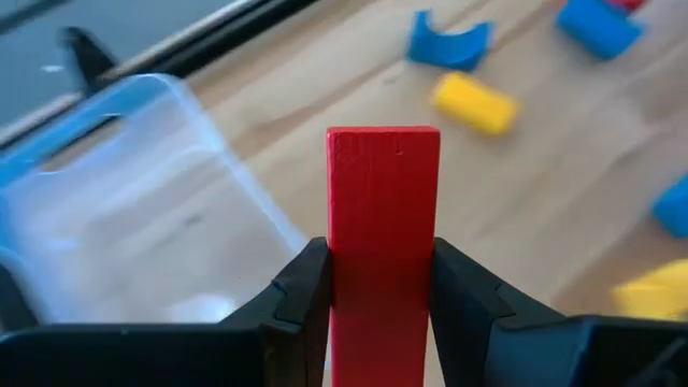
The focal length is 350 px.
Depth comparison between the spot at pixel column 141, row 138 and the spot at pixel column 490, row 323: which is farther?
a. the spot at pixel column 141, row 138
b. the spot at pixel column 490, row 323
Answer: a
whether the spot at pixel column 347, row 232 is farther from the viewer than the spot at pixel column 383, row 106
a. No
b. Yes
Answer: a
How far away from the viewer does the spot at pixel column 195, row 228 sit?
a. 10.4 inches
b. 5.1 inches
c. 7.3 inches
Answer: a
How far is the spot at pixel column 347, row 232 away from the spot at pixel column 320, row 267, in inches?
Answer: 0.6 inches.
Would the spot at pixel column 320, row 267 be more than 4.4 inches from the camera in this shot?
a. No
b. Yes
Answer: a
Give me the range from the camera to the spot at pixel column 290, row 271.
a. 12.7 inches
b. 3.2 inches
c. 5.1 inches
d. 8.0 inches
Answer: b
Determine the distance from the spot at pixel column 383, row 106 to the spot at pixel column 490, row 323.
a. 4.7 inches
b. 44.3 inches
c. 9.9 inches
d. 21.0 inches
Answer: c
